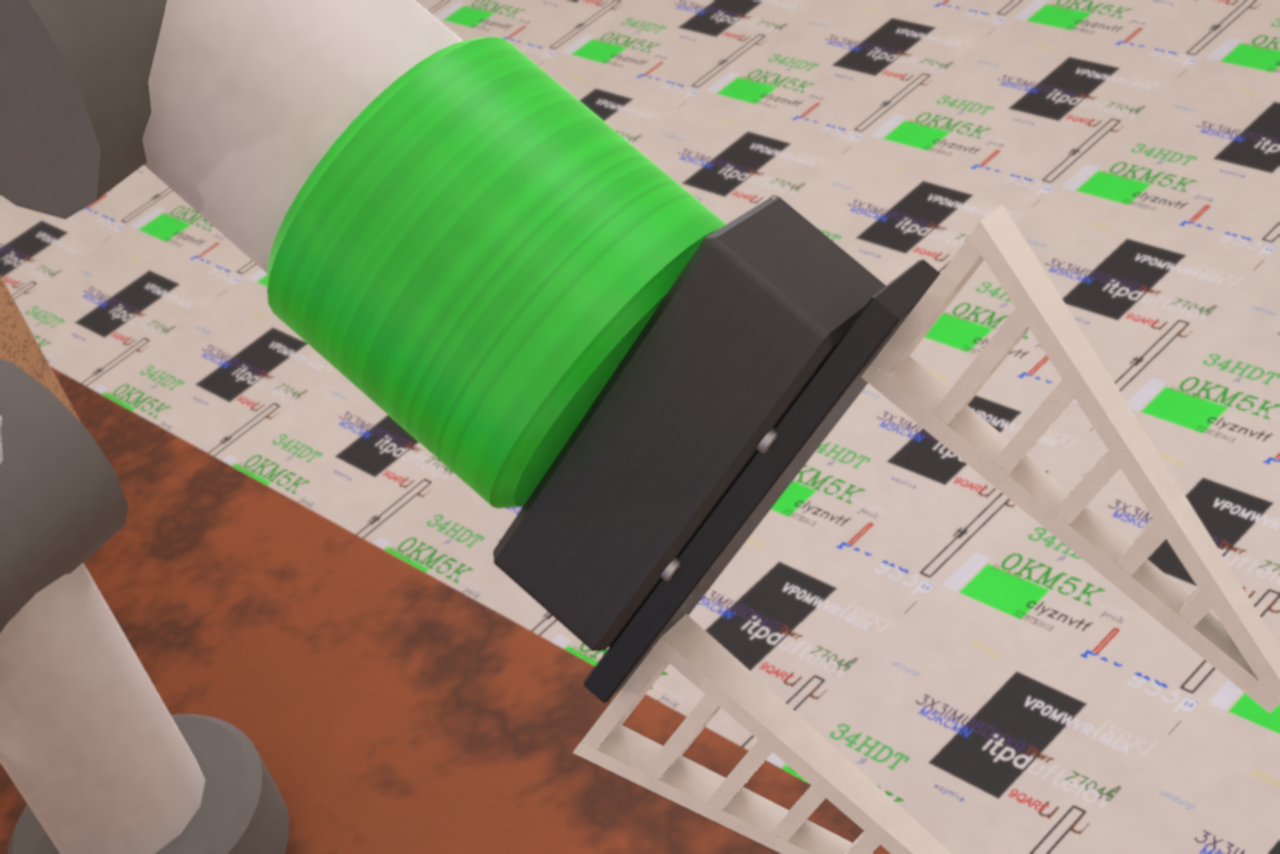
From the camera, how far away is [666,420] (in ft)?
1.23

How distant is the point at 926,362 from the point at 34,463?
1.33m

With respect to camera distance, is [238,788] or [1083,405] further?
[238,788]

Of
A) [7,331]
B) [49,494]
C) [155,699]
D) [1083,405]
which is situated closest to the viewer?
[1083,405]

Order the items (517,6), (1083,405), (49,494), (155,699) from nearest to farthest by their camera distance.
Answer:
(1083,405), (49,494), (155,699), (517,6)

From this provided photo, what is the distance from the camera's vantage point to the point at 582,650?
175.6 cm

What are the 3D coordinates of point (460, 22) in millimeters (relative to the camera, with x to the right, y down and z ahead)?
(-224, -506, 2707)

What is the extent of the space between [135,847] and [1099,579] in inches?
41.58

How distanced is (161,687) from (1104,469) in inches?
23.60

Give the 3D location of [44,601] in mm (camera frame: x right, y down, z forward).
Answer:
(-190, 56, 690)

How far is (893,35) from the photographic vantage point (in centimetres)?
239.4

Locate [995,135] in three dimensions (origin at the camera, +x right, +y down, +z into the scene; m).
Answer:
(0.358, -0.294, 2.183)

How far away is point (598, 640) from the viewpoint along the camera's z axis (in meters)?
0.40

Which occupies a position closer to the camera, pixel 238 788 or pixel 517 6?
pixel 238 788

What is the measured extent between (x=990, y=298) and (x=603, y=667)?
1.61 metres

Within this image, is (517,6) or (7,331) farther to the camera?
(517,6)

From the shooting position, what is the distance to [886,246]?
6.836 feet

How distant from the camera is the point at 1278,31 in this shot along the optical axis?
2.19 metres

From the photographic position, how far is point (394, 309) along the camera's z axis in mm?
370

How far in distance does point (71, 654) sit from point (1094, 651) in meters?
1.05

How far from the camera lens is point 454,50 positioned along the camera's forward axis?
379 millimetres

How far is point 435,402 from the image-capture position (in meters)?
0.37

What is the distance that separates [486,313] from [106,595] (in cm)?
61.3
